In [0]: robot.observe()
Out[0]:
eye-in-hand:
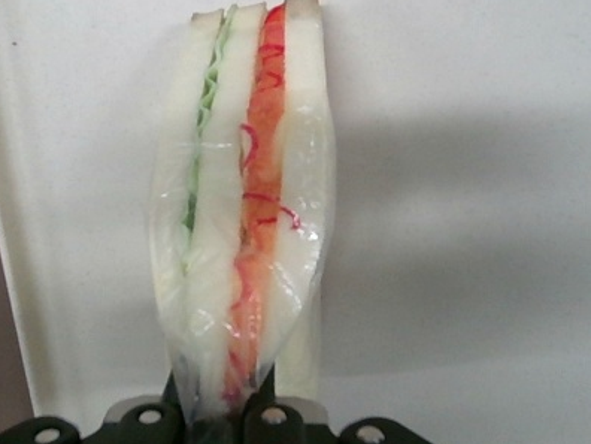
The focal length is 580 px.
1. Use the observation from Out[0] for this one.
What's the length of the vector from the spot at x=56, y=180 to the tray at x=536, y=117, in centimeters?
19.1 cm
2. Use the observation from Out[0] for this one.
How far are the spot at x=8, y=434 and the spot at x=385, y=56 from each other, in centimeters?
17.2 cm
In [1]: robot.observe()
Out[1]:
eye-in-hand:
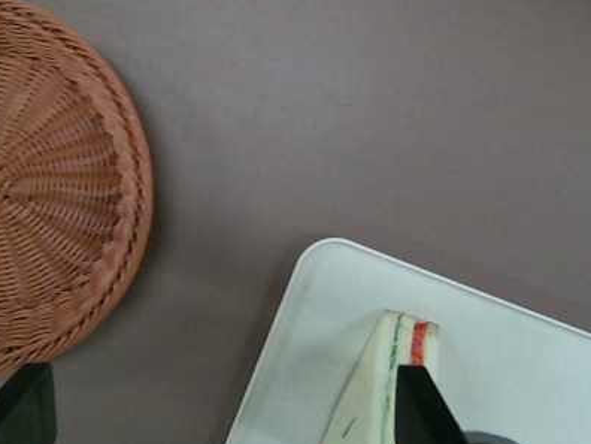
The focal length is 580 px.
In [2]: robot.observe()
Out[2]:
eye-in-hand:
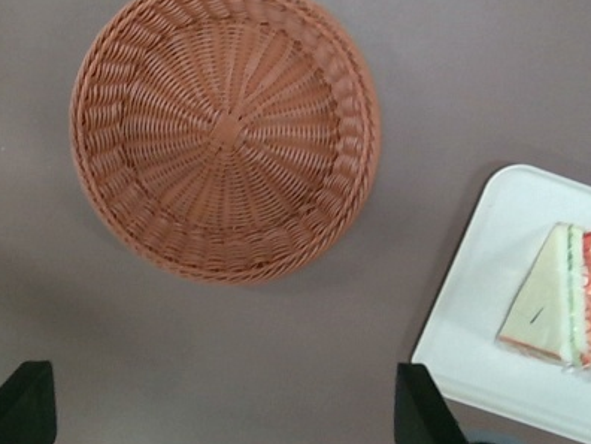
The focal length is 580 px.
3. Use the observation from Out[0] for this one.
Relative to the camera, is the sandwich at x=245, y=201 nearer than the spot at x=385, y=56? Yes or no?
yes
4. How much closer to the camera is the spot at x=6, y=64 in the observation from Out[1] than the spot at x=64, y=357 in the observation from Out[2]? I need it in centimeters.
21.0 cm
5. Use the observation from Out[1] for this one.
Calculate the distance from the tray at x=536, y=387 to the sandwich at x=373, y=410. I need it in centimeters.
16.8 cm
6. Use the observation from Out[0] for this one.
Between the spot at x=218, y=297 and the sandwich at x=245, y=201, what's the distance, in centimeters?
2.7 cm
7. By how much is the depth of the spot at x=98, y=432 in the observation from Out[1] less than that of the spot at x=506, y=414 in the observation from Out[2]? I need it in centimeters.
15.0 cm
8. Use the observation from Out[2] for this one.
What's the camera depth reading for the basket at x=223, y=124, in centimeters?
57.2 cm
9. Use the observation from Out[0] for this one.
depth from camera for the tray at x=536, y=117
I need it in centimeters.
22.4 cm
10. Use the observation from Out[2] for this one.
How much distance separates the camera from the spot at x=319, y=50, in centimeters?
53.5 cm
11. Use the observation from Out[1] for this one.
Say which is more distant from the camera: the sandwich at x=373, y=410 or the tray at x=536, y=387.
the tray
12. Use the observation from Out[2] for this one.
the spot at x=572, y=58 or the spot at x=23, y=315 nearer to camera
the spot at x=572, y=58
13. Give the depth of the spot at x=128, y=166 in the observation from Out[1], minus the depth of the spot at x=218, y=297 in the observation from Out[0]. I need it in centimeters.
31.4 cm
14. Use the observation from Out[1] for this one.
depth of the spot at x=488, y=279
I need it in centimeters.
50.3 cm
